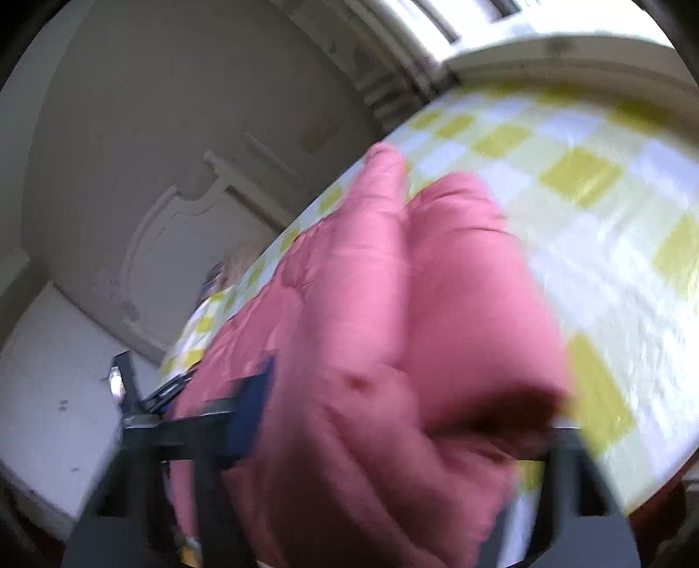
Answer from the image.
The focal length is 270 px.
Looking at this photo, is pixel (248,119) or pixel (125,335) farther from where the picture was taken?
=> pixel (125,335)
What depth would a depth sensor at the camera report for pixel (319,140) (feet)? Number only.
=> 3.7
What's the depth to pixel (129,313) (feet)? Number only.
=> 5.0
Depth order question: does pixel (133,329) come after pixel (292,187) going away from the camera? (Y/N)
=> Y
distance from pixel (319,140) to pixel (292,187) (feet)? Number only.
=> 0.9
